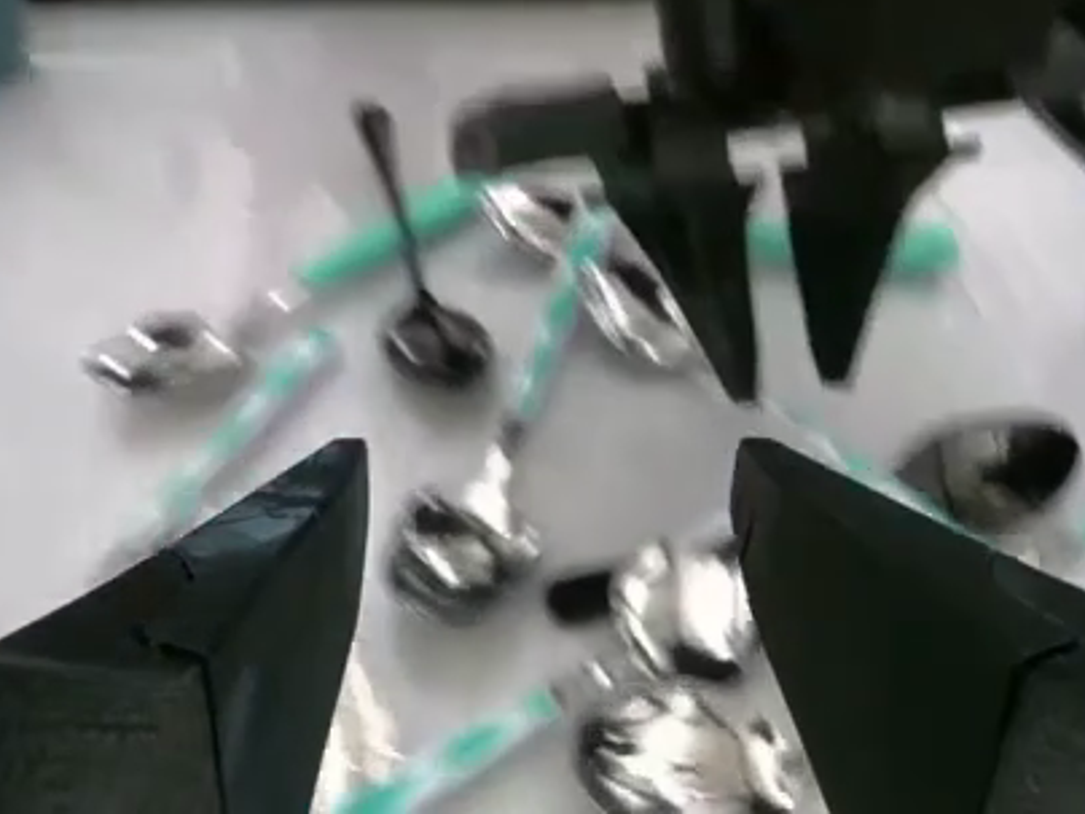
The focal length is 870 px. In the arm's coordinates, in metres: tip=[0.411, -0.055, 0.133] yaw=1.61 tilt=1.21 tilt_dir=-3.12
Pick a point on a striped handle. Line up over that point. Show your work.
Striped handle: at (439, 772)
Where the gripper would land: below the image
Error right in the image ≈ -0.013 m
Error up in the image ≈ 0.018 m
Image right, in the arm's axes = (cos(yaw), sin(yaw)) = (cos(1.61), sin(1.61)) = (-0.039, 0.999)
Image up, in the arm's axes = (-sin(yaw), cos(yaw)) = (-0.999, -0.039)
Move = error right × image right + error up × image up = -0.013 × (-0.039, 0.999) + 0.018 × (-0.999, -0.039) = (-0.017, -0.014) m
New position = tip + move = (0.411, -0.055) + (-0.017, -0.014) = (0.394, -0.069) m
Distance to move = √((-0.017)² + (-0.014)²) = 0.022 m
Lined up to begin with (within 0.02 m)? 0.022 ≥ 0.02, so no
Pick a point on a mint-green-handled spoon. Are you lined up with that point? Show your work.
Mint-green-handled spoon: at (175, 355)
Where the gripper would land: below the image
Error right in the image ≈ -0.103 m
Error up in the image ≈ 0.144 m
Image right, in the arm's axes = (cos(yaw), sin(yaw)) = (cos(1.61), sin(1.61)) = (-0.039, 0.999)
Image up, in the arm's axes = (-sin(yaw), cos(yaw)) = (-0.999, -0.039)
Move = error right × image right + error up × image up = -0.103 × (-0.039, 0.999) + 0.144 × (-0.999, -0.039) = (-0.140, -0.109) m
New position = tip + move = (0.411, -0.055) + (-0.140, -0.109) = (0.271, -0.164) m
Distance to move = √((-0.140)² + (-0.109)²) = 0.177 m
Lined up (within 0.02 m)? 0.177 ≥ 0.02, so no
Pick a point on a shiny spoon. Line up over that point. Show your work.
Shiny spoon: at (468, 549)
Where the gripper would land: below the image
Error right in the image ≈ -0.007 m
Error up in the image ≈ 0.083 m
Image right, in the arm's axes = (cos(yaw), sin(yaw)) = (cos(1.61), sin(1.61)) = (-0.039, 0.999)
Image up, in the arm's axes = (-sin(yaw), cos(yaw)) = (-0.999, -0.039)
Move = error right × image right + error up × image up = -0.007 × (-0.039, 0.999) + 0.083 × (-0.999, -0.039) = (-0.083, -0.010) m
New position = tip + move = (0.411, -0.055) + (-0.083, -0.010) = (0.328, -0.065) m
Distance to move = √((-0.083)² + (-0.010)²) = 0.084 m
Lined up to begin with (within 0.02 m)? 0.084 ≥ 0.02, so no
